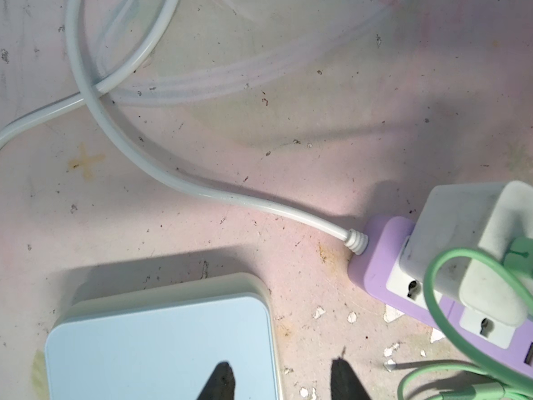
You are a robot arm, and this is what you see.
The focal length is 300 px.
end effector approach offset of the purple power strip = 6.3 cm.
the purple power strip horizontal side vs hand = Right.
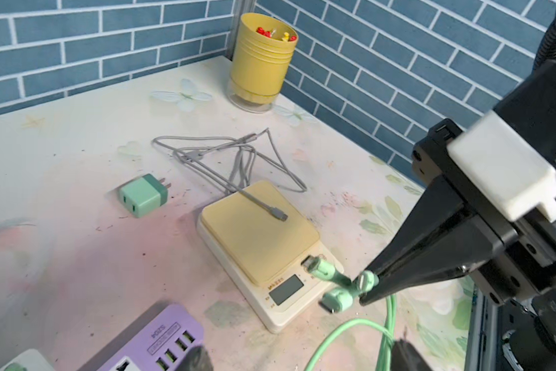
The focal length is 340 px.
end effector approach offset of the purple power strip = 15.5 cm.
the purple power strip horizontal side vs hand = Left.
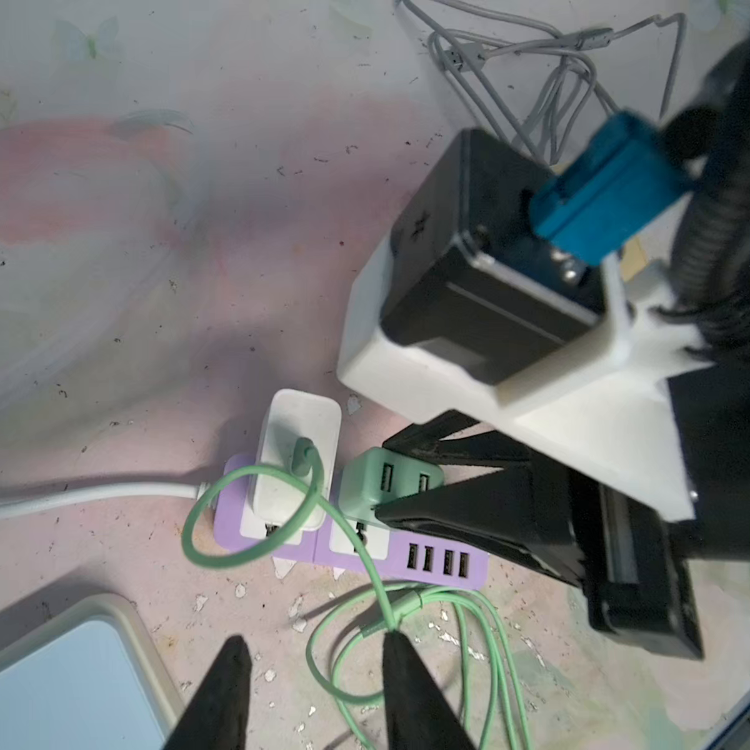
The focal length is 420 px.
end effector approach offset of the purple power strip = 10.4 cm.
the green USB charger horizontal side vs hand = Right.
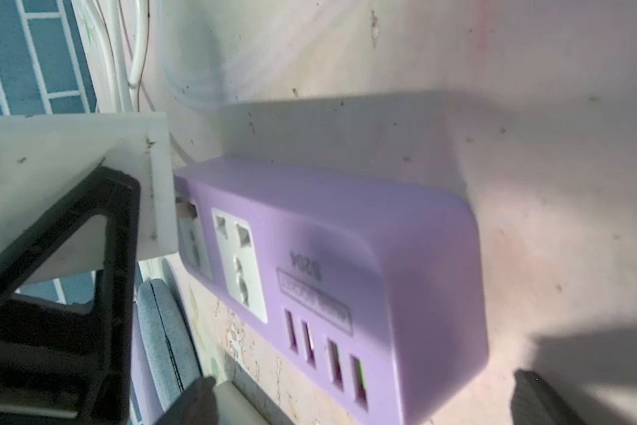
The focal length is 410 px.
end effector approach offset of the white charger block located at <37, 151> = 4.6 cm.
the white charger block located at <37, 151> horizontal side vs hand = Left.
